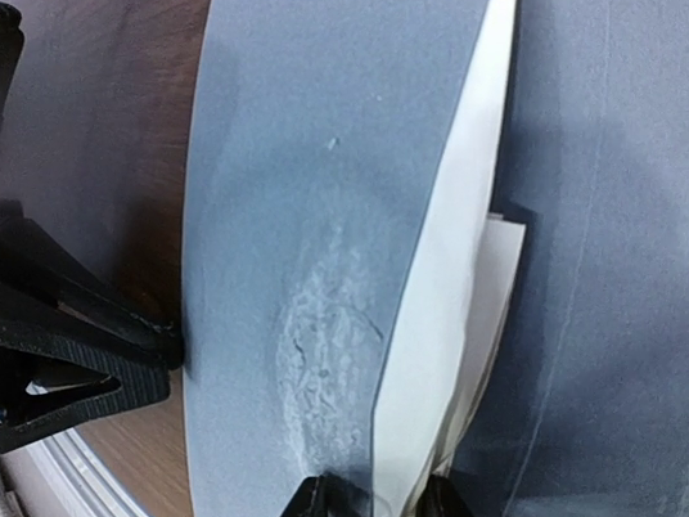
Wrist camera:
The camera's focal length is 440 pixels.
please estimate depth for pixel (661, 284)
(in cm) Somewhere near 6cm.
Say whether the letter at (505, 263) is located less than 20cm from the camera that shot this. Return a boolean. True
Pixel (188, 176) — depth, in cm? Approximately 13cm.
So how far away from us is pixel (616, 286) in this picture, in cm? Looks like 7cm.
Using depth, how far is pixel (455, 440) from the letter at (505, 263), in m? About 0.04m.
